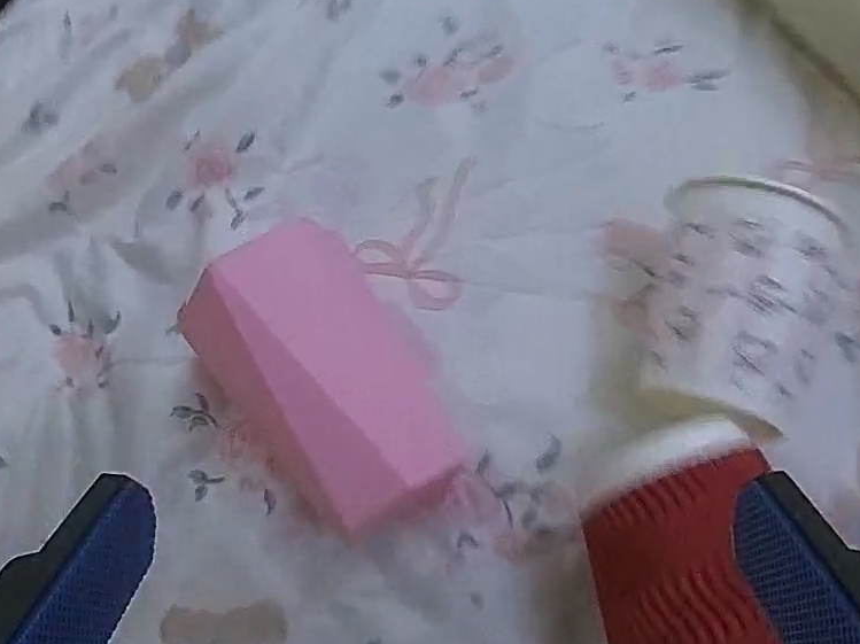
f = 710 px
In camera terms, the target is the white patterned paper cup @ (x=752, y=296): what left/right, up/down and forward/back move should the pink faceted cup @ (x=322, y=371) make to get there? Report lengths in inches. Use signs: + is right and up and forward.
(+5.1, +0.9, -0.5)
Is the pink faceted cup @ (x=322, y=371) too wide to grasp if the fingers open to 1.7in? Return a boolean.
True
